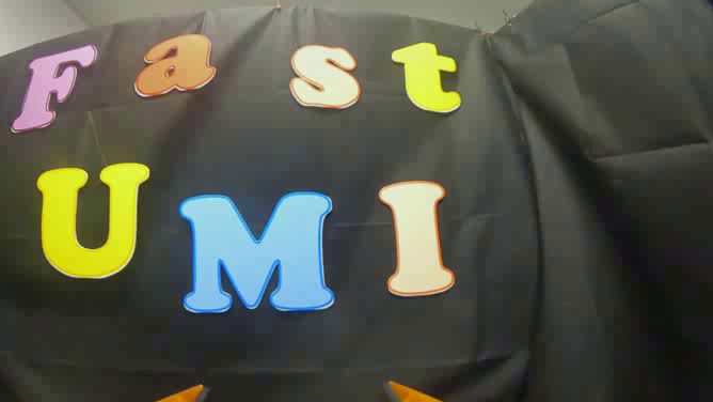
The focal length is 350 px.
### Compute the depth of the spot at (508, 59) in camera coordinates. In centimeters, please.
About 97.2 cm.

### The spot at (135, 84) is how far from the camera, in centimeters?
Looks like 79.6 cm.

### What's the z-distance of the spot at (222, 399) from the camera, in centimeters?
Somewhere near 65.0 cm.

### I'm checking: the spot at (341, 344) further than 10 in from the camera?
yes

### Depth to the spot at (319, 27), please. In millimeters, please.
Somewhere near 958 mm.

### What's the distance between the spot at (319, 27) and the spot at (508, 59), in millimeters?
About 594 mm apart.

